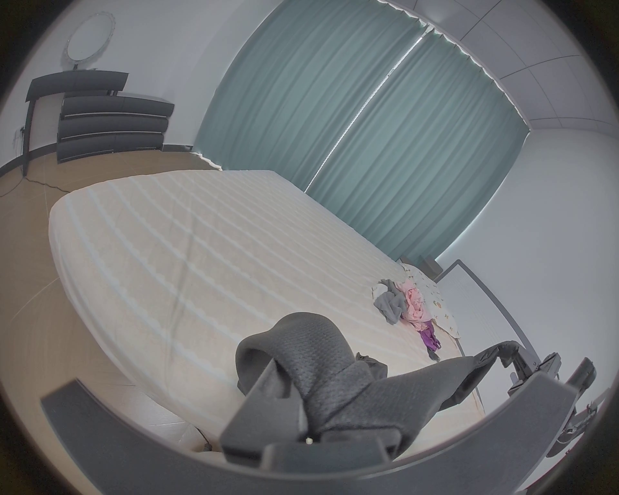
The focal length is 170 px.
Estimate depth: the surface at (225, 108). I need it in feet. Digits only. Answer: 4.9
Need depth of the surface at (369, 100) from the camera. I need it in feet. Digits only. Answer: 3.9
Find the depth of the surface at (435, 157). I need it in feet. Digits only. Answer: 4.2
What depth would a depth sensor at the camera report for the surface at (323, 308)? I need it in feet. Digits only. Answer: 1.6
